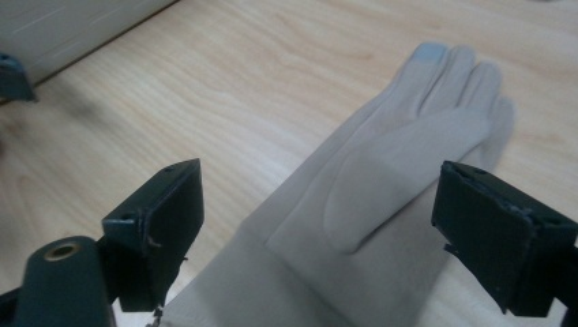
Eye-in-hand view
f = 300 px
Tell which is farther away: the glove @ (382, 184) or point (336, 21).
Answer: point (336, 21)
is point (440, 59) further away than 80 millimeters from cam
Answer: yes
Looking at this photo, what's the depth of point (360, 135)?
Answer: 173 millimeters
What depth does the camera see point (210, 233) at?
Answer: 159 millimeters
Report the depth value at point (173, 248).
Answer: 75 millimeters
